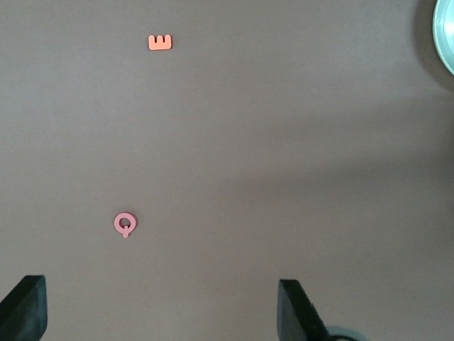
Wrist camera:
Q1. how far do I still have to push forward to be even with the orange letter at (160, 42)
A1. 40.9 cm

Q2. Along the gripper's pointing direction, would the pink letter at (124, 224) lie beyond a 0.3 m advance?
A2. Yes

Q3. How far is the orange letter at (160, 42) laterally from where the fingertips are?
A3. Left by 2.9 cm

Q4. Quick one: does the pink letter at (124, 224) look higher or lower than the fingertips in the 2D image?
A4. Higher

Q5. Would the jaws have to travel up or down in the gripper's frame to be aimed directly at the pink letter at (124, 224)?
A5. Down

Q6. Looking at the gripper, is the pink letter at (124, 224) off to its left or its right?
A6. Left

